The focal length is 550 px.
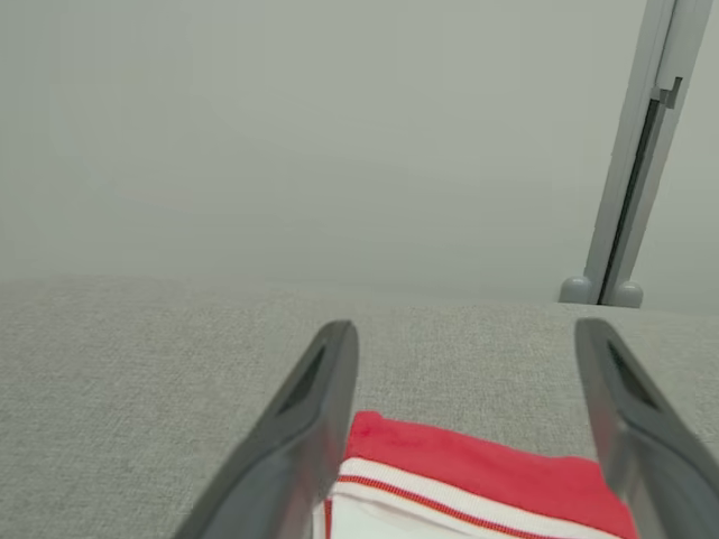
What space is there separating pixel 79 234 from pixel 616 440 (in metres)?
0.828

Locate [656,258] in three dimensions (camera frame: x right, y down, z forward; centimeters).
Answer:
(39.7, -1.7, 67.4)

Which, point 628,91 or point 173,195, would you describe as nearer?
point 628,91

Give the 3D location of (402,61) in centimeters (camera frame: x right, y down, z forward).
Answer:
(5.0, -23.6, 63.4)

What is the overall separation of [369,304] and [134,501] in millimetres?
195

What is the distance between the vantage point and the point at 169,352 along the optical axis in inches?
13.17

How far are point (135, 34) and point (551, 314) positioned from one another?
564 mm

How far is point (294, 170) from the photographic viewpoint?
71.3 cm

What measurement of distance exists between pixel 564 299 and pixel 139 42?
0.601 m

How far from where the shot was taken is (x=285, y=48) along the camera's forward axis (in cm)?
65.2

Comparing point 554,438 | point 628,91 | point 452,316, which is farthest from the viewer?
point 628,91

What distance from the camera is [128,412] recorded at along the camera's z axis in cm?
28.4

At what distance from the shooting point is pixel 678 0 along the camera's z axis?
21.83 inches

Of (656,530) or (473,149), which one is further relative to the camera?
(473,149)

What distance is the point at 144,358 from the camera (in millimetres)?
329

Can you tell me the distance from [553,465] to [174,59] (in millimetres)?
628

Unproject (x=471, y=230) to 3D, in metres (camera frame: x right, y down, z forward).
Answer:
(0.147, -0.052, 0.708)

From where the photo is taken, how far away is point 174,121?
71.2 centimetres

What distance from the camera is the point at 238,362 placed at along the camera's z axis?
322mm

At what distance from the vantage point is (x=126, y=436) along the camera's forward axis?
26.9 centimetres

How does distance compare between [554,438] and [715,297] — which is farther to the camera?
[715,297]

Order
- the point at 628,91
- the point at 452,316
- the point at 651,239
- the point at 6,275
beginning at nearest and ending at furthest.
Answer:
the point at 452,316 < the point at 628,91 < the point at 651,239 < the point at 6,275

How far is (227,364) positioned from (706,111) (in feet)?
1.957
